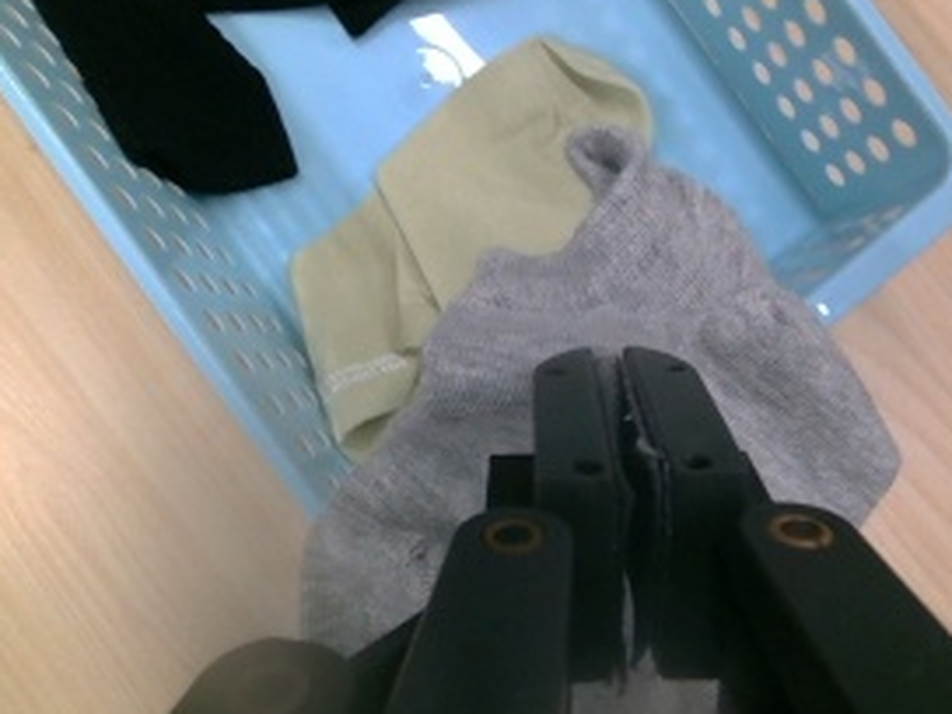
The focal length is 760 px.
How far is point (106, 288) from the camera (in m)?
0.292
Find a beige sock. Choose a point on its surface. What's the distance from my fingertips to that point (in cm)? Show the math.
Where the fingertips would meet: at (601, 411), depth: about 11.2 cm
Beige sock: at (467, 225), depth: about 27.7 cm
Ahead = object depth - fingertip depth = 27.7 - 11.2 = 16.5 cm
Right of the fingertips: about -3.6 cm
Down from the fingertips: about -5.8 cm
Straight-line distance = sqrt(ahead^2 + right^2 + down^2) = sqrt(16.5^2 + (-3.6)^2 + (-5.8)^2) = 17.9 cm
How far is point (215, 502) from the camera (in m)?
0.293
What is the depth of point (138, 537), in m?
0.293
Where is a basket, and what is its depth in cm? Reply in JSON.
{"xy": [831, 106], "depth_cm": 24.7}
